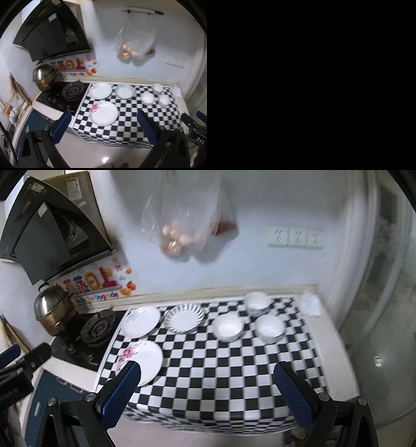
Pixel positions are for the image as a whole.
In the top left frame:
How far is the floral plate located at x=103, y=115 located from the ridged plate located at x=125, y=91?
About 11.9 in

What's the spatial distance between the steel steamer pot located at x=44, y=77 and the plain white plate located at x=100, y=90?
About 23.3 in

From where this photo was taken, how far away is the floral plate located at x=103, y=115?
About 21.8 in

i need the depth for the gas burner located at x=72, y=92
About 29.4 in

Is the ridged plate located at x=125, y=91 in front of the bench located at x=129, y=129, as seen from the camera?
Nope

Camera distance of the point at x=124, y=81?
About 31.8 in

